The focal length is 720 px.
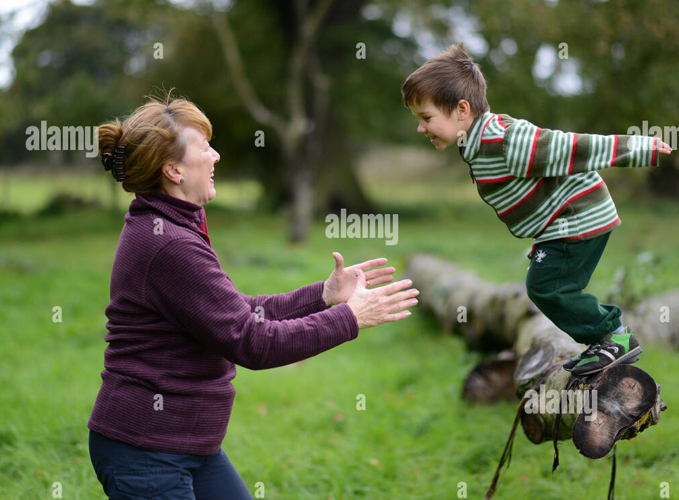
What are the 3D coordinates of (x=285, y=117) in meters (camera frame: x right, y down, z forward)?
(-1.68, -4.12, 22.52)

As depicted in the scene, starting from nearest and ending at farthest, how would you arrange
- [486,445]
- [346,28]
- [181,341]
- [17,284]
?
[181,341]
[486,445]
[17,284]
[346,28]

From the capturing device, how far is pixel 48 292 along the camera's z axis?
10.1 m

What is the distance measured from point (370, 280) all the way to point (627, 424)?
129 cm

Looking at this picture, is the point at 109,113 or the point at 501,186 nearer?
the point at 501,186

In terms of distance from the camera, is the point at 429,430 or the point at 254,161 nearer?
the point at 429,430

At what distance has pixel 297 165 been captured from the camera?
1714 cm

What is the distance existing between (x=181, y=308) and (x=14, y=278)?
32.3 feet

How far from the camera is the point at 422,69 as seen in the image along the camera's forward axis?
301 cm

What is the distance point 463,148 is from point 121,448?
1812mm

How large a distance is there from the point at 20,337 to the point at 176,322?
631 centimetres

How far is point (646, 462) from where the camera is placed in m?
4.58

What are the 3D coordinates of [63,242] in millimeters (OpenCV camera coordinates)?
(-7020, -195, 18543)

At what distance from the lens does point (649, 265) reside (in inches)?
235

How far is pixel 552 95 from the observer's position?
70.0 ft

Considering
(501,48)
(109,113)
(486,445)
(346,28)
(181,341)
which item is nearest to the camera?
(181,341)

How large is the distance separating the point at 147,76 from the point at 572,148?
25.0 meters

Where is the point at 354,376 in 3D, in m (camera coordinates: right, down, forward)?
(0.15, 1.23, 6.96)

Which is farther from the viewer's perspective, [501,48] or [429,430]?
[501,48]

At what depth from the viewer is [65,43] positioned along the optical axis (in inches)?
1132

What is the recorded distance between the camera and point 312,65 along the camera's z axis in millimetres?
17741

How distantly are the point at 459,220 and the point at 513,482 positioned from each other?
19.9 metres

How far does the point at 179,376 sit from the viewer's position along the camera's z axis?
254 centimetres
